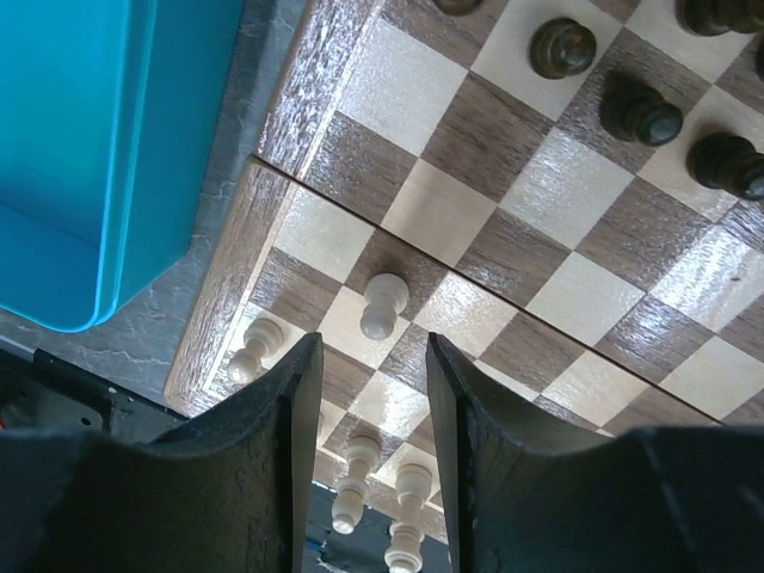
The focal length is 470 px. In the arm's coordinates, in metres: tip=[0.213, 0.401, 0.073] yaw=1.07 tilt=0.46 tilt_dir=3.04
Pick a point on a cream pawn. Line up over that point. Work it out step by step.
Cream pawn: pixel (384, 306)
Spot straight below the gripper: (380, 320)
Offset right in the picture ≈ 0.000 m
Offset up in the picture ≈ 0.004 m
Picture right, in the arm's axes = (cos(yaw), sin(yaw)) = (cos(1.07), sin(1.07)) = (0.480, 0.877)
Picture up, in the arm's axes = (-sin(yaw), cos(yaw)) = (-0.877, 0.480)
Move = offset right × picture right + offset up × picture up = 0.000 × (0.480, 0.877) + 0.004 × (-0.877, 0.480) = (-0.004, 0.002) m
Target = tip + move = (0.213, 0.401) + (-0.004, 0.002) = (0.209, 0.403) m
Length of the move = √((-0.004)² + 0.002²) = 0.004 m
Already lined up (within 0.02 m)? 0.004 < 0.02, so yes
